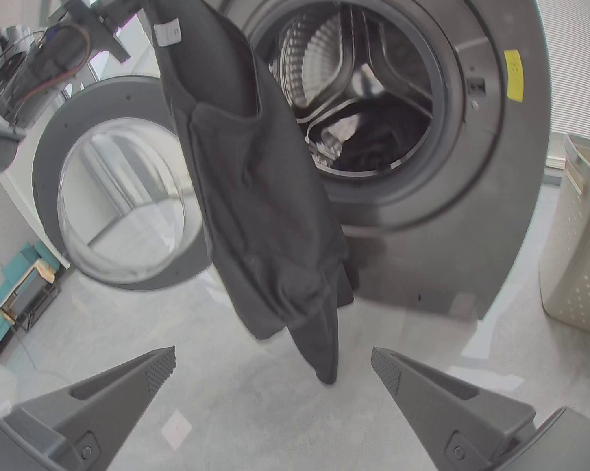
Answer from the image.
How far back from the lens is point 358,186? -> Its depth is about 0.374m.
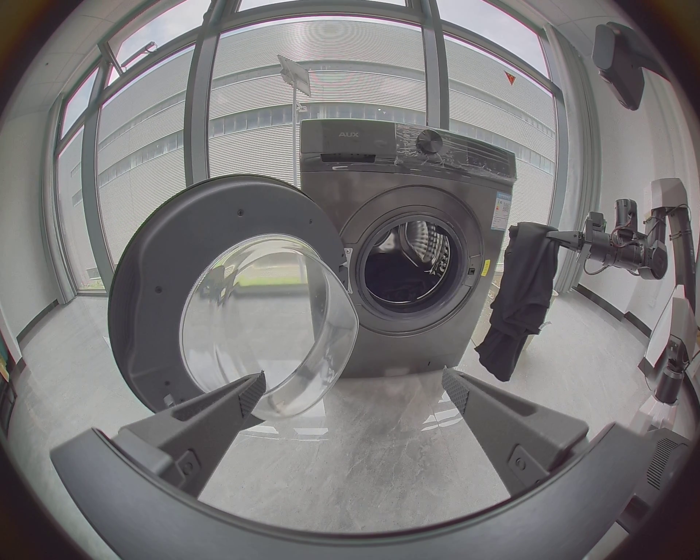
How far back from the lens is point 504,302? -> Its depth is about 0.338m.
